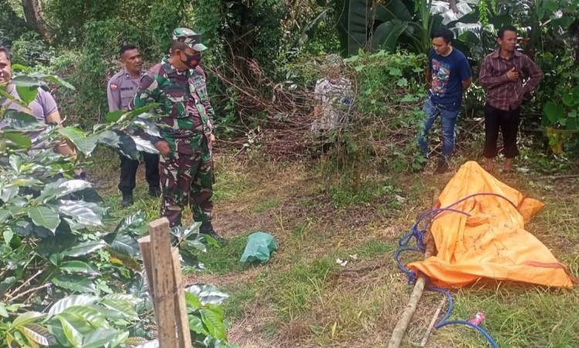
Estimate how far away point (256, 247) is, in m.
4.191
